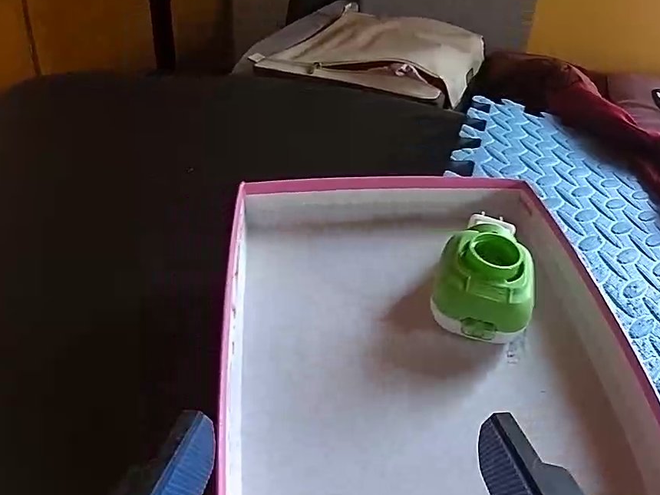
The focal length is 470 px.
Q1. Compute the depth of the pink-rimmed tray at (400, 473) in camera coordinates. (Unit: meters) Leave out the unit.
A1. 0.185

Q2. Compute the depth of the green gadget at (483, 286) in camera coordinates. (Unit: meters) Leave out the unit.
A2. 0.214

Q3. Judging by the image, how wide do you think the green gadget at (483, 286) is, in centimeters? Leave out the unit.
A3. 5.0

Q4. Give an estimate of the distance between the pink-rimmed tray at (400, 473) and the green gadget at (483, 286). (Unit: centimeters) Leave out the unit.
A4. 9.3

